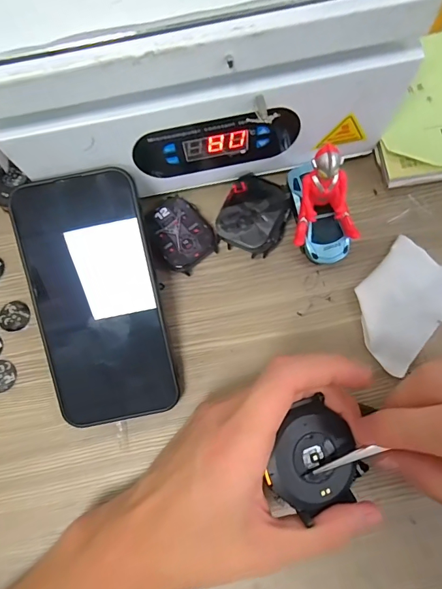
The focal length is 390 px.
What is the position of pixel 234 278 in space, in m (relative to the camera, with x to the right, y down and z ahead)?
(0.009, -0.011, 0.269)

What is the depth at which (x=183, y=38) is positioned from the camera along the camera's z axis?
16.3 cm

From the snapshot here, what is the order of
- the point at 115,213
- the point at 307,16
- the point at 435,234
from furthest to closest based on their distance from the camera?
1. the point at 435,234
2. the point at 115,213
3. the point at 307,16

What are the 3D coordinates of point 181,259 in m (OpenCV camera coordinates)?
(-0.026, -0.023, 0.261)

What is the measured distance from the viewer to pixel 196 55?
0.17 metres

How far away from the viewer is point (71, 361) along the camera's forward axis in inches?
9.41

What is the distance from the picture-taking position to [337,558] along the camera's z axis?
0.764 ft

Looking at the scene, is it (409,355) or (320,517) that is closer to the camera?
(320,517)

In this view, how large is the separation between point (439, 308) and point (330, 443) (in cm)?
12.6

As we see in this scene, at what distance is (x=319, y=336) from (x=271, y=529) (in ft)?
0.40

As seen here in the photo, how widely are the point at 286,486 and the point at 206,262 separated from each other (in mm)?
150

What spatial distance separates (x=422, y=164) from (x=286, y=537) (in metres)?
0.23

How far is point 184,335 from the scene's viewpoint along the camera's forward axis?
26.1cm

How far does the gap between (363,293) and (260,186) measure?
0.316 ft

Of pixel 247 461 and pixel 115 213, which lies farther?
pixel 115 213

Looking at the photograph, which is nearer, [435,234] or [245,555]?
[245,555]

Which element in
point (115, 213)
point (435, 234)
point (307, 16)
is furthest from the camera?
point (435, 234)

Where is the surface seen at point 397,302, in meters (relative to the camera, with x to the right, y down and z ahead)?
(0.114, 0.005, 0.252)

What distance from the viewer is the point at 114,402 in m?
0.24

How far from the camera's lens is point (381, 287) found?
0.25 meters

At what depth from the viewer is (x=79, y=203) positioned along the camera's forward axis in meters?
0.23

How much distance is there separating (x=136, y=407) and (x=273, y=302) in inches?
4.33

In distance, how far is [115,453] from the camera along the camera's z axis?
9.65 inches
